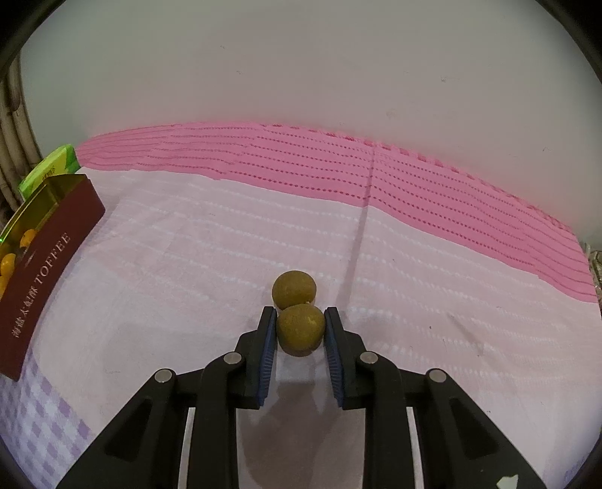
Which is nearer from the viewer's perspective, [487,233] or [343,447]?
[343,447]

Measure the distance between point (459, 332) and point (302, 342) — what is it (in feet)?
0.372

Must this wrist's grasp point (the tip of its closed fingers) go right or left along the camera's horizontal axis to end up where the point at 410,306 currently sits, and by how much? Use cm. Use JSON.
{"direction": "right", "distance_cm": 7.3}

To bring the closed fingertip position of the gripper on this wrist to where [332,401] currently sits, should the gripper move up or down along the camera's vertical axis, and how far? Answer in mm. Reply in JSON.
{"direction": "down", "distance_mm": 41}

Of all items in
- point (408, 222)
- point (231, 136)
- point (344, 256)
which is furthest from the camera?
point (231, 136)

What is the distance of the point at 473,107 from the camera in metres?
0.190

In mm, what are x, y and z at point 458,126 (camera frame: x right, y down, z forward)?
(212, -171, 219)

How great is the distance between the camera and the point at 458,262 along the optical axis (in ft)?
0.541

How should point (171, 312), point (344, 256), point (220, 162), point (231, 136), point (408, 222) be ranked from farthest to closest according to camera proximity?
1. point (231, 136)
2. point (220, 162)
3. point (408, 222)
4. point (344, 256)
5. point (171, 312)

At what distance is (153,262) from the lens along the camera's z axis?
153 millimetres

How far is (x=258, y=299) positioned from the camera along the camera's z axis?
14.0 centimetres

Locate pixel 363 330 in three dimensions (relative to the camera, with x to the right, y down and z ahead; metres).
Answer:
(0.038, 0.044, 0.128)

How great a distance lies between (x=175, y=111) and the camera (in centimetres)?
30.5

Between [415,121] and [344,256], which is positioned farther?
[415,121]

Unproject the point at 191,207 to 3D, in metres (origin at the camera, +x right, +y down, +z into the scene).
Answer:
(-0.098, -0.043, 0.190)

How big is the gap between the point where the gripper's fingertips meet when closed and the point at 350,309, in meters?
0.031

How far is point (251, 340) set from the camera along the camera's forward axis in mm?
91

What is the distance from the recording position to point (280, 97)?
0.264 metres

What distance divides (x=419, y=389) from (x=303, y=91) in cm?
32.6

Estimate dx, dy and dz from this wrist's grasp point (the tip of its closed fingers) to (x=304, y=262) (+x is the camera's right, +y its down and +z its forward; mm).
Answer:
(2, -32, 30)

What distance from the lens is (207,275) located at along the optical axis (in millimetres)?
149

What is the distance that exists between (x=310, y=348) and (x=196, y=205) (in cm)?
15.8

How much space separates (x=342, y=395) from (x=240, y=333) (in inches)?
3.04

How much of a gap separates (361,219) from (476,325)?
0.127m

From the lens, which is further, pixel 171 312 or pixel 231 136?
pixel 231 136

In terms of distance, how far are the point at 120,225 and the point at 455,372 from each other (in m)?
0.300

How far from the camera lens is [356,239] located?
0.172 metres
